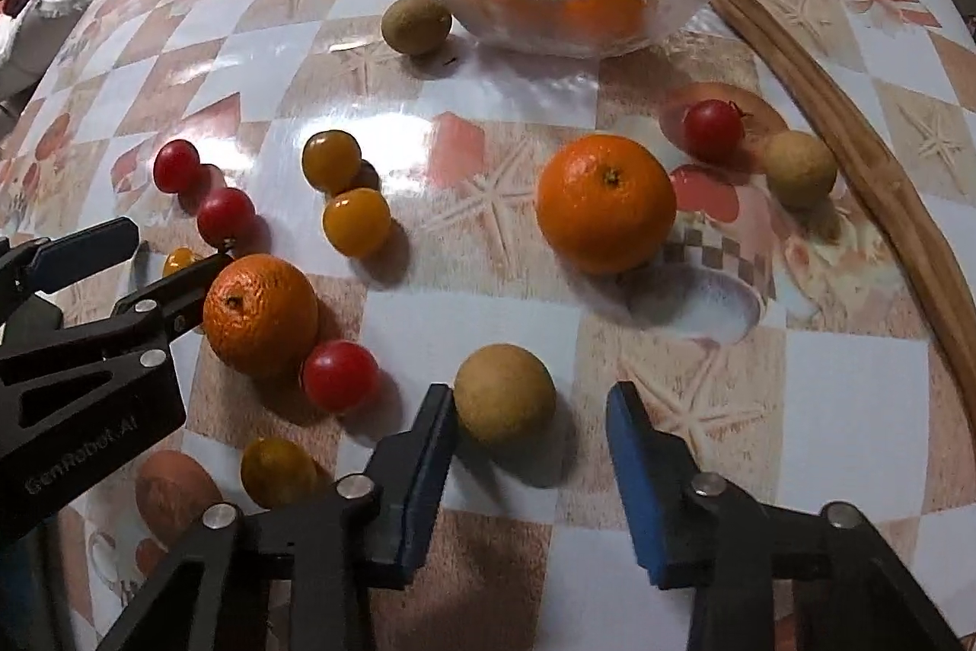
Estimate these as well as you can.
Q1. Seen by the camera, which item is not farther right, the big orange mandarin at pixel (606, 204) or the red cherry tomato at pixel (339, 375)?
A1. The red cherry tomato.

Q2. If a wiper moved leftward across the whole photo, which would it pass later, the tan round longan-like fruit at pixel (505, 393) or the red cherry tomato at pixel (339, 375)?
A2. The red cherry tomato.

